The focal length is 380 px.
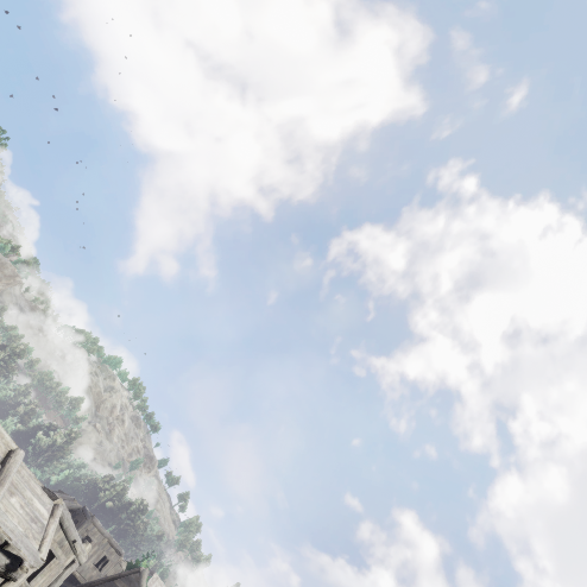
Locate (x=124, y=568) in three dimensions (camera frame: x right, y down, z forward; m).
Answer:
(-14.96, 24.42, 31.62)

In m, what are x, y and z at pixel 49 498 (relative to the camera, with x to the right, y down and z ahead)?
(-8.65, 7.33, 12.87)

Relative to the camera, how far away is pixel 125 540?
241ft

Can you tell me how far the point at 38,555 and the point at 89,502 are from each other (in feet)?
271

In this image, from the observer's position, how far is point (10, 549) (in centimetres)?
1181

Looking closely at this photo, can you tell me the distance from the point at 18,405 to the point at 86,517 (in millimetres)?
55566

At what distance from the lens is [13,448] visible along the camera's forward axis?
12.5 meters

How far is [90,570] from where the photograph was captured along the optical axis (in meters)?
27.9

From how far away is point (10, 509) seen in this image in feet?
35.4

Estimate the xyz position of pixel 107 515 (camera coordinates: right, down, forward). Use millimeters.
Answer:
(-38420, 46139, 74785)

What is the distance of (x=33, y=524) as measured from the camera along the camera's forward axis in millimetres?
11336

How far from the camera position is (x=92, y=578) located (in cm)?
2784

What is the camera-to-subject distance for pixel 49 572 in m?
12.6

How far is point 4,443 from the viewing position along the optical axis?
40.3ft
